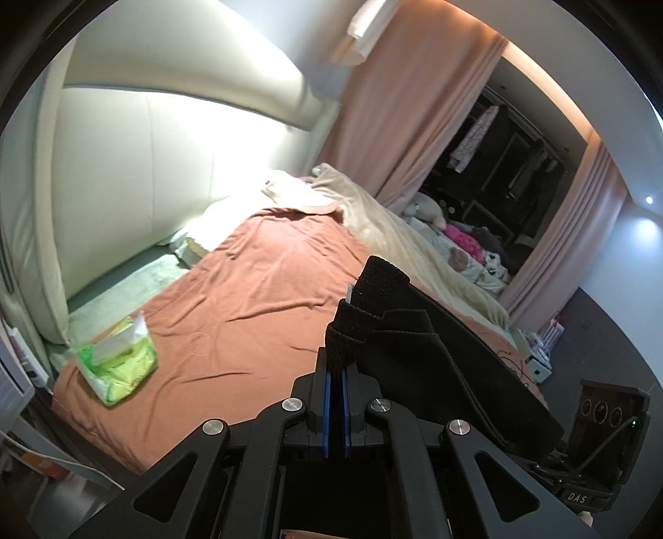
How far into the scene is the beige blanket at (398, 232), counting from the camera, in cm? About 128.9cm.
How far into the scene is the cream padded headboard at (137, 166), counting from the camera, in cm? About 33.2cm.
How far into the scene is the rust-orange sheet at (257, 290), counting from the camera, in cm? About 60.0cm.
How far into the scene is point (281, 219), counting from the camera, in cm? About 74.5cm.
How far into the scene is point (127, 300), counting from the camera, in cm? About 40.4cm.
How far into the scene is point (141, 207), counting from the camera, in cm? About 39.0cm.
